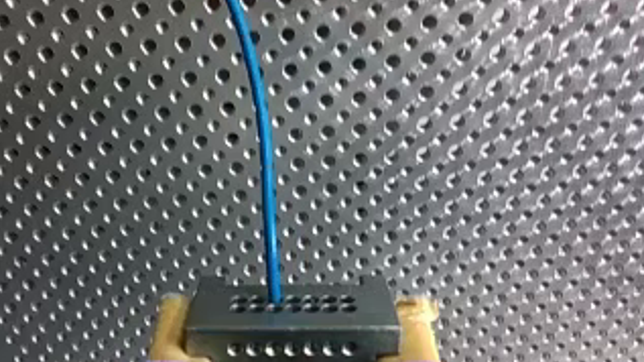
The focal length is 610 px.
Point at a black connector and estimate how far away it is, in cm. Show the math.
Location: (291, 316)
Opposite edges: (185, 331), (397, 331)
Span in the image = 397 − 185 = 212 px
Real span ≈ 3.9 cm
Depth = focal length × real span ÷ span in the image = 610 × 3.9 ÷ 212 = 11.2 cm
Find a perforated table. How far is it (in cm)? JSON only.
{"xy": [512, 173], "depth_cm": 39.6}
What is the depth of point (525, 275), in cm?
43.7
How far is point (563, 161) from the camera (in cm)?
39.1
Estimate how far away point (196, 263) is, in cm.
43.2
